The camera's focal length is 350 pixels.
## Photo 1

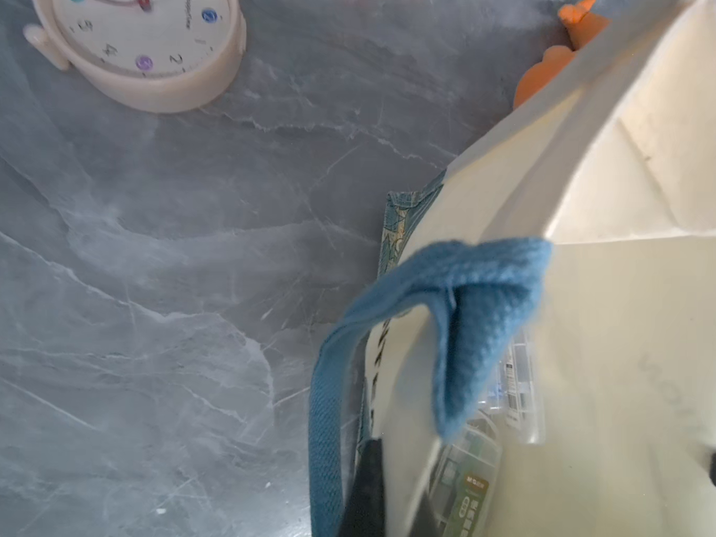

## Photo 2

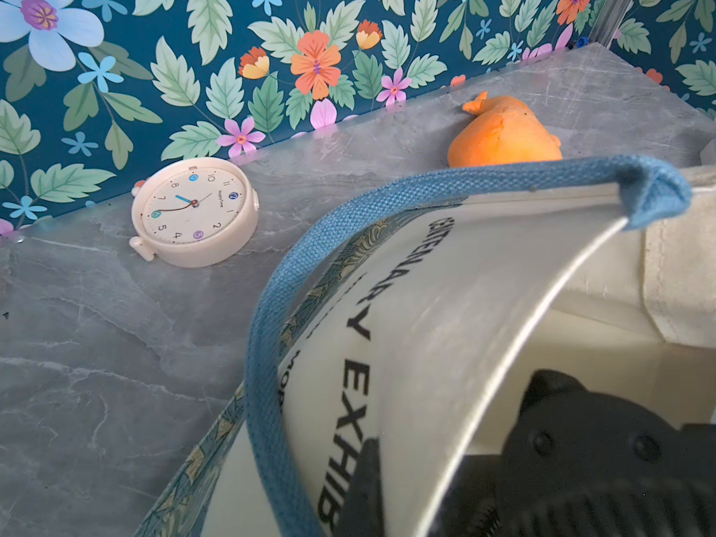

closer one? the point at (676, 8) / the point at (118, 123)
That would be the point at (118, 123).
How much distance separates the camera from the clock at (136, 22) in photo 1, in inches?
About 10.2 in.
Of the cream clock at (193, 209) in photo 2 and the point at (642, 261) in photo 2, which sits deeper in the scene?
The cream clock at (193, 209) in photo 2 lies farther out.
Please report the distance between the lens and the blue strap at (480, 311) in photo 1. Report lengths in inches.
That's 2.9 in.
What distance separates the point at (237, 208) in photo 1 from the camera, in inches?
The camera is 11.4 in from the point at (237, 208) in photo 1.
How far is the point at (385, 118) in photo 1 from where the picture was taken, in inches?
Close to 12.6 in.
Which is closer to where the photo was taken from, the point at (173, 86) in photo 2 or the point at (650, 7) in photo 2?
That would be the point at (173, 86) in photo 2.
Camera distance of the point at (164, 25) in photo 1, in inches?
Close to 10.4 in.
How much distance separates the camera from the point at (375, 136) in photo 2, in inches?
Around 20.2 in.
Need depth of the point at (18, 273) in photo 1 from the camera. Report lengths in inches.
Roughly 10.3 in.
